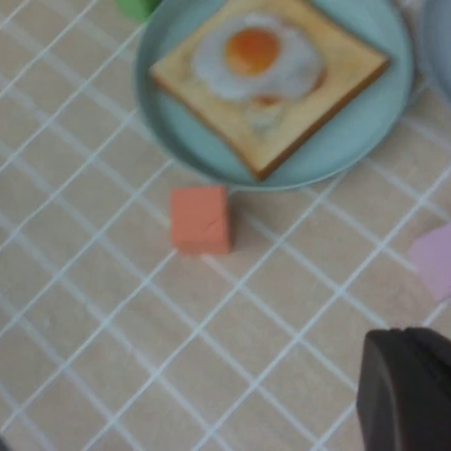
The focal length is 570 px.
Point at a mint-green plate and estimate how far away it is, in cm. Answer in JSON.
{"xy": [354, 132], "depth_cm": 38.0}
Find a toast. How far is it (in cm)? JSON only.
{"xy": [262, 145], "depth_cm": 37.3}
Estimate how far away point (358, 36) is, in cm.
40.2
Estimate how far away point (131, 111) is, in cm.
42.1
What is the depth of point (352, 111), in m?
0.39
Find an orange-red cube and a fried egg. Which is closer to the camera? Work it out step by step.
Orange-red cube: pixel (198, 202), depth ≈ 35.1 cm
Fried egg: pixel (256, 61), depth ≈ 38.7 cm
Comparison: 35.1 < 38.7
Closer to the camera: orange-red cube
